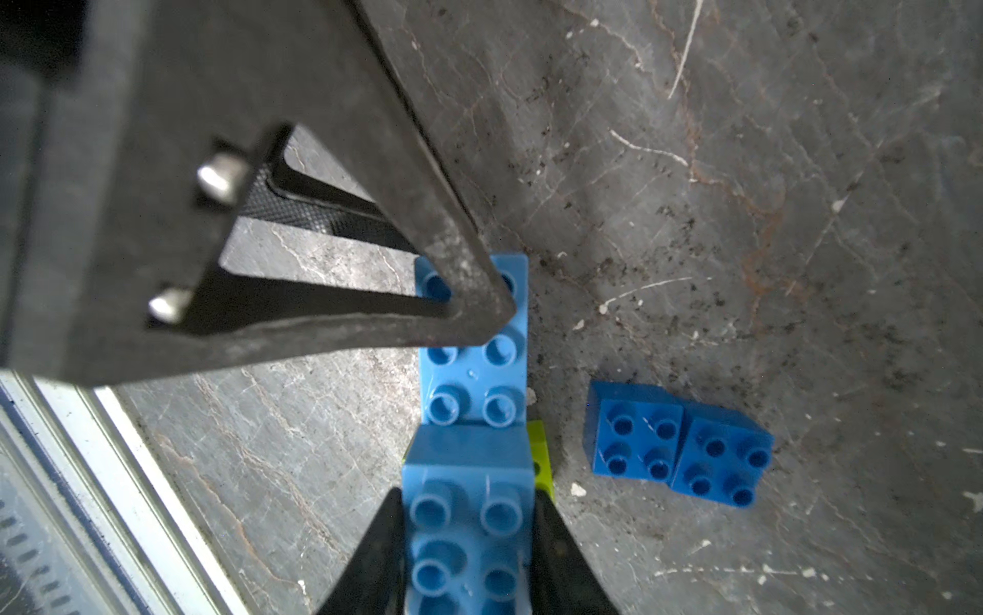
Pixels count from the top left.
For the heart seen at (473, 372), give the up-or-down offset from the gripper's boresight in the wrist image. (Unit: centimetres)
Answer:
up 3.0 centimetres
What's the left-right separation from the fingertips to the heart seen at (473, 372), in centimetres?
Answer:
left 0.1 centimetres
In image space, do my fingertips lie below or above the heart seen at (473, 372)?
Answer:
below
